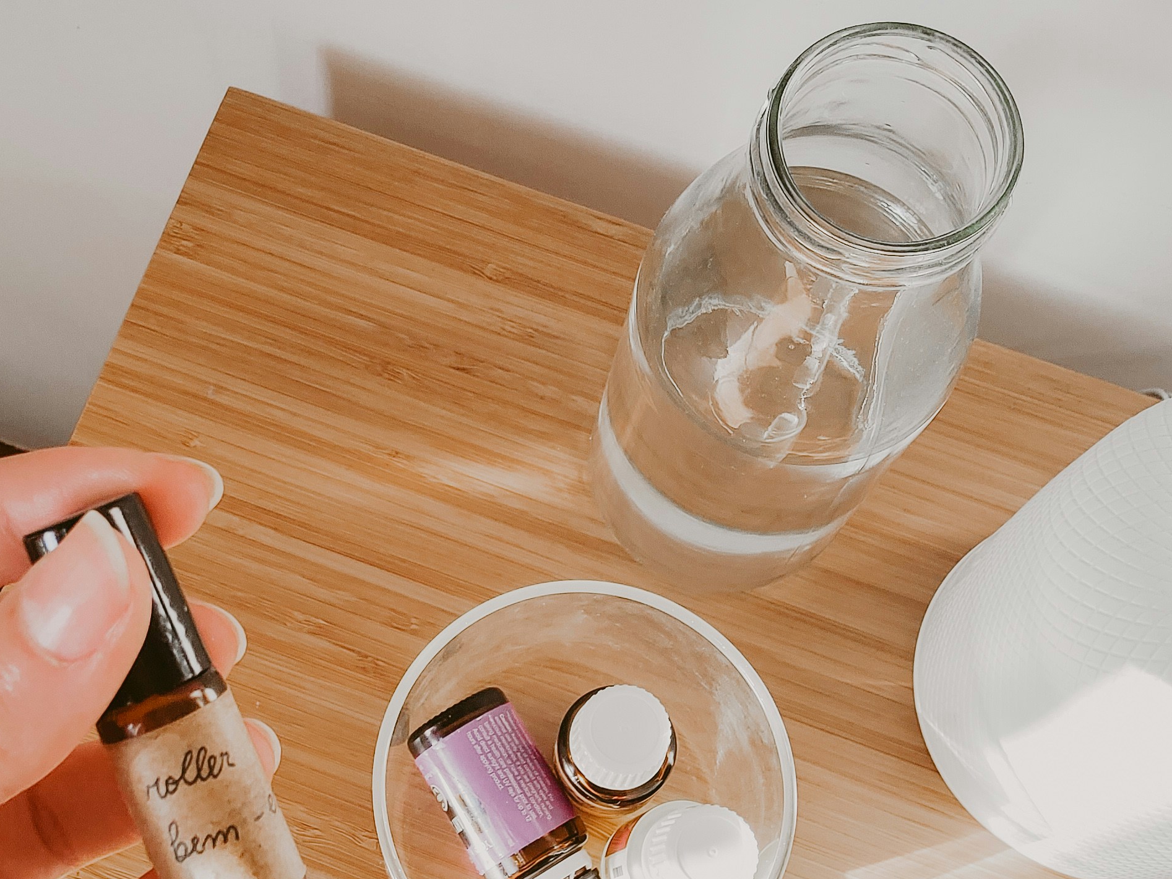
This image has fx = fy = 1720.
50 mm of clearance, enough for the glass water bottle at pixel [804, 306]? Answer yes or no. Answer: No.
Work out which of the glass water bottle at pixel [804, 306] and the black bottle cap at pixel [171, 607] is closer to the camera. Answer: The black bottle cap.
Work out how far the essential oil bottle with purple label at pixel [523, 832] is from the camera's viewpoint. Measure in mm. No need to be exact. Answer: 372 mm.
